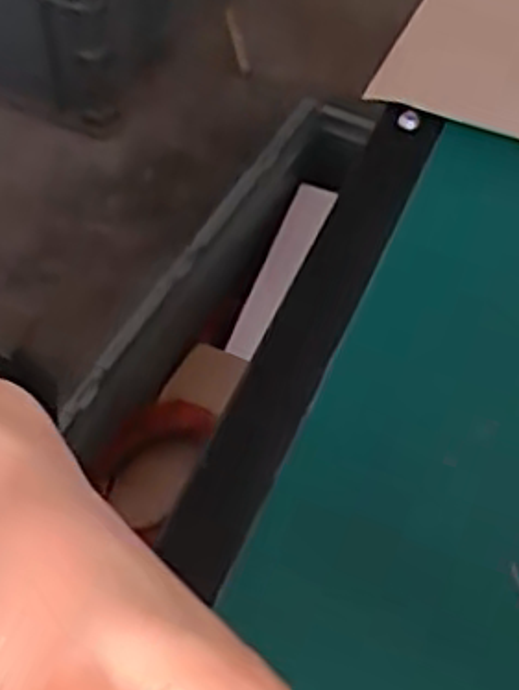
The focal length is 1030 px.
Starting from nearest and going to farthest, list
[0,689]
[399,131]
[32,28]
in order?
[0,689]
[399,131]
[32,28]

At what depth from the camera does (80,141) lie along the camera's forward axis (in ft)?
5.53

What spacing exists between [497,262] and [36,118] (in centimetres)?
138.2

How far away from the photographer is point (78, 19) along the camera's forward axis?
143.5 cm

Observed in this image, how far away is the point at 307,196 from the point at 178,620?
41.96 inches

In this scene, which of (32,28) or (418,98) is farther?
(32,28)

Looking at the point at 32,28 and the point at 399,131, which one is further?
the point at 32,28

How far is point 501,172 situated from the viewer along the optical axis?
47.2cm

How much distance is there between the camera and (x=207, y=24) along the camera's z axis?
5.672ft

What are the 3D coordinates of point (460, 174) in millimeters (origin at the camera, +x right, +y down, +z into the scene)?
(88, -75, 468)

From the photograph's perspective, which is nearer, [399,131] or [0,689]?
[0,689]

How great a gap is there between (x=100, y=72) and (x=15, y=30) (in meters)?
0.17

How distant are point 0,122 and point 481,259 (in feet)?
4.69

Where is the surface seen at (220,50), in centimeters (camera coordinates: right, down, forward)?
(-6.7, -48.1, 171.5)

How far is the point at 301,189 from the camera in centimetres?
124.5

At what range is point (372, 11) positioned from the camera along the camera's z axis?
6.221 ft

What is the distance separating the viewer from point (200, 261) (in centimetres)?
108.1

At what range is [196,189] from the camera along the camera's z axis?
1635 millimetres

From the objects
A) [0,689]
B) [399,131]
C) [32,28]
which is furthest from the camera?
[32,28]

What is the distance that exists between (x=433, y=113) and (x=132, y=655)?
354mm

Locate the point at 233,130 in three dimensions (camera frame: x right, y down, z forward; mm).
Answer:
(-43, -334, 1629)

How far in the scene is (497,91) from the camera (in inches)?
19.38

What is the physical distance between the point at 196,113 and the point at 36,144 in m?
0.28
